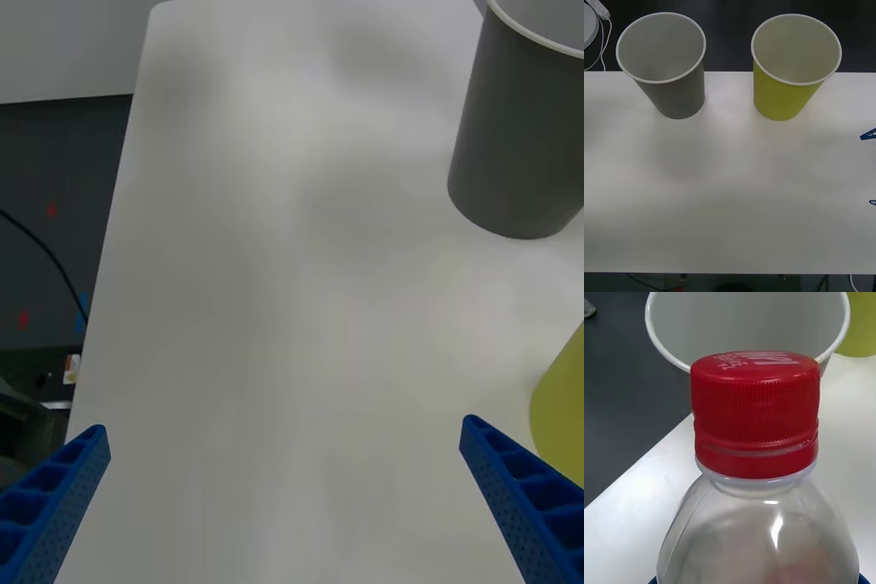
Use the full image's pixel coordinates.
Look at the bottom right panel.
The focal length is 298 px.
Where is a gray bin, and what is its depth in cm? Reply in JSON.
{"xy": [747, 316], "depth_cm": 41.6}
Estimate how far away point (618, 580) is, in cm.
41.0
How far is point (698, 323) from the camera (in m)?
0.386
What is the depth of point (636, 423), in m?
1.422
